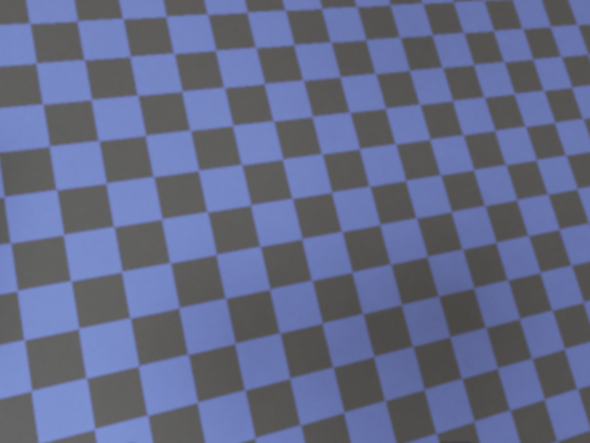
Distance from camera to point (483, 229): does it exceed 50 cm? No.
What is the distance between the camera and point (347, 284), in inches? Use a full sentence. The range from the camera to point (347, 284) is 9.7 in.
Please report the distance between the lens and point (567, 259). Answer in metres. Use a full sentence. Point (567, 259) is at a depth of 0.275 m.
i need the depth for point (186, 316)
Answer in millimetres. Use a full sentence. Point (186, 316) has a depth from the camera of 229 mm.
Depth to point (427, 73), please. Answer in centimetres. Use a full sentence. Measured from the camera, point (427, 73) is 28.8 cm away.
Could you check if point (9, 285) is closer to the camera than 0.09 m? No.
